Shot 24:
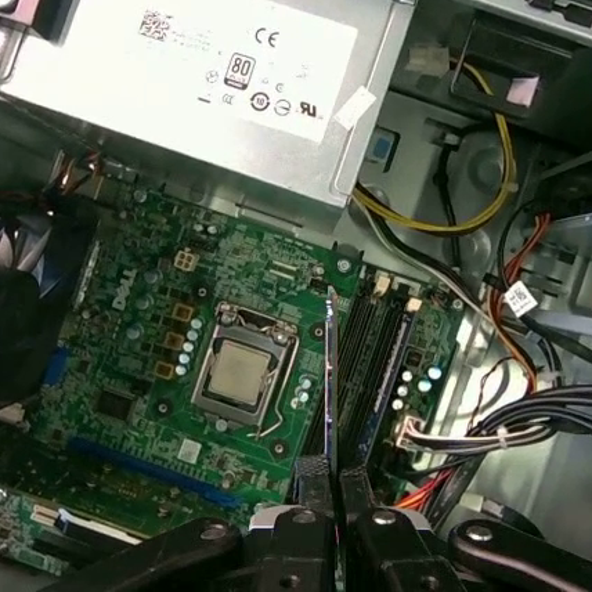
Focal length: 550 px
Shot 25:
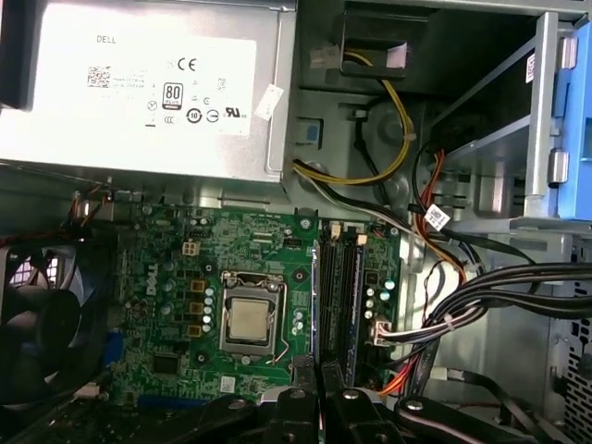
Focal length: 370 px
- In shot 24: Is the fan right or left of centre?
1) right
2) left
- 2)
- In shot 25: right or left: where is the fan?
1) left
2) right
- 1)
